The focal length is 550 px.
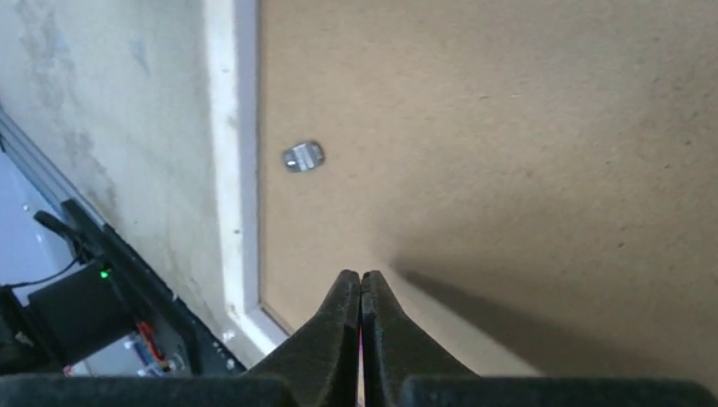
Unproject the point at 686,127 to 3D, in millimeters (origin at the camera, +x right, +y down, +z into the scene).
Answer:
(51, -12, 84)

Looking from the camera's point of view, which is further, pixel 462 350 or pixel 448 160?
pixel 462 350

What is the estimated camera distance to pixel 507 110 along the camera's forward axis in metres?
0.107

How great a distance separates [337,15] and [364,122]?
0.026 m

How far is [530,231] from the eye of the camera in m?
0.114

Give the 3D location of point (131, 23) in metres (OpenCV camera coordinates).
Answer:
(-0.098, -0.078, 0.239)

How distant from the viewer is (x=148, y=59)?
0.242m

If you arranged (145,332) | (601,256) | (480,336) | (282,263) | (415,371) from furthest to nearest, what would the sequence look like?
1. (145,332)
2. (282,263)
3. (480,336)
4. (601,256)
5. (415,371)

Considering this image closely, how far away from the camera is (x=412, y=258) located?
0.485 ft

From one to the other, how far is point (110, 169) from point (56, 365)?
144 mm

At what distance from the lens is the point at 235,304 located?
238 millimetres

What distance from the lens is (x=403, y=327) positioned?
0.326ft

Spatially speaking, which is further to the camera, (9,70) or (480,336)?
(9,70)

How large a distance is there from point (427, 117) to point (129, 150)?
9.49 inches

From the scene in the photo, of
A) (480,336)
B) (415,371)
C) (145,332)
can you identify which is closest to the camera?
(415,371)

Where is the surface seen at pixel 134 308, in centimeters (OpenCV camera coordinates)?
(-17.1, 8.0, 41.2)

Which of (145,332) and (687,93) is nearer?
(687,93)

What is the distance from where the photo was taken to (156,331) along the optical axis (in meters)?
0.400

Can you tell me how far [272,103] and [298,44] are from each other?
26 mm

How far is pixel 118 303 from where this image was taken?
0.407m

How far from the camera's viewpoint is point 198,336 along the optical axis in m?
0.363
